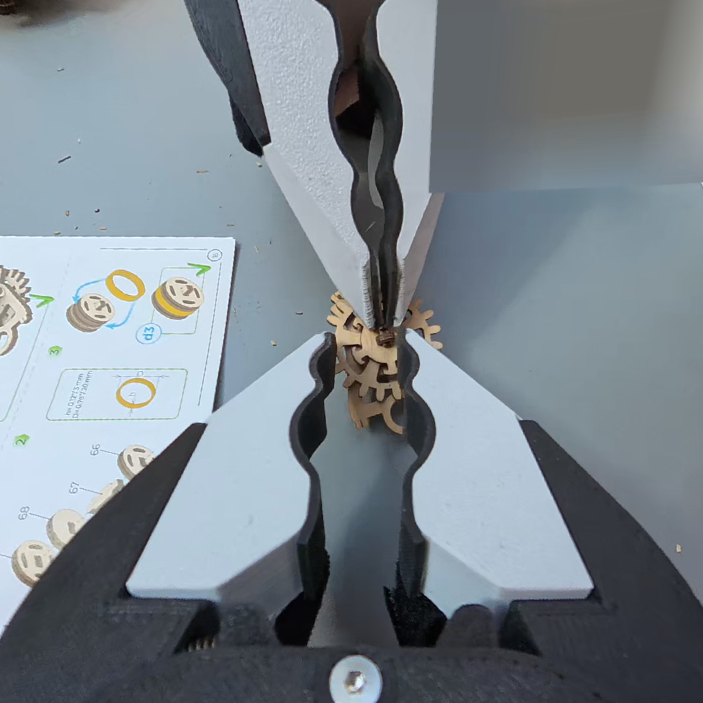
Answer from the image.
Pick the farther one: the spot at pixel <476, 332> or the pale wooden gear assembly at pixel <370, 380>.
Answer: The spot at pixel <476, 332>.
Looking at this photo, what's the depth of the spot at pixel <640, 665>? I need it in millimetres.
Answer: 52 millimetres.
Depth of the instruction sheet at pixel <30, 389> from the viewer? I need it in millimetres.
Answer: 173 millimetres.
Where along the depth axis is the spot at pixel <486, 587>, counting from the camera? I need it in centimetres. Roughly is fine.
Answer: 6 centimetres.
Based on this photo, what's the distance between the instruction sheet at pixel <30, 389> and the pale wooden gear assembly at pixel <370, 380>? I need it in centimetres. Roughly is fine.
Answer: 13 centimetres.
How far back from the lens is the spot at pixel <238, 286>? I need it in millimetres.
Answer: 199 millimetres.
